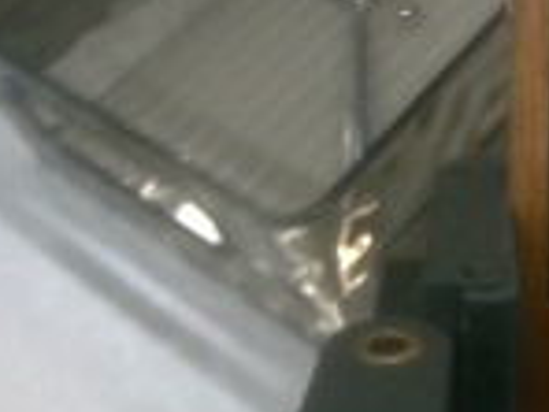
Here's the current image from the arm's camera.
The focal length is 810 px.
Identify whichever of pixel 398,350 and pixel 131,280 lies farther from the camera.
Answer: pixel 131,280
From the camera's point of view, is pixel 406,35 more than 48 cm away? True or false?
Answer: false
Looking at this photo, what's the depth of pixel 287,335 in centimetres?
Answer: 25.0
Farther one, pixel 265,157 or pixel 339,302?
Answer: pixel 265,157
What's the camera's distance to pixel 146,231 in centimetres?
Answer: 27.8
